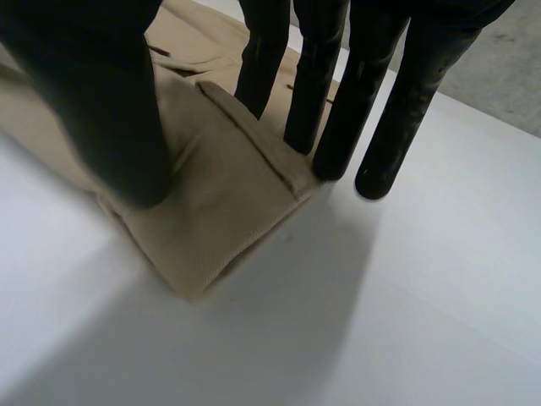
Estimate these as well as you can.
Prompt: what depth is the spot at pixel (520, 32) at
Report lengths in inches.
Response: 20.0 inches

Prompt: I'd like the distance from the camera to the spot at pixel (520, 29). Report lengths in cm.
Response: 50.6 centimetres

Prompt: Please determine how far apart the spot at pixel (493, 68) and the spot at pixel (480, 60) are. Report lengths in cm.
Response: 2.4 centimetres

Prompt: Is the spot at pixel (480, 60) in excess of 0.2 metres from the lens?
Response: Yes

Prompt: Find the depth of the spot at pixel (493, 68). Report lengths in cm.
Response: 54.1 centimetres

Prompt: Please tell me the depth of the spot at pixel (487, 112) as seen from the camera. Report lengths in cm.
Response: 57.1 centimetres

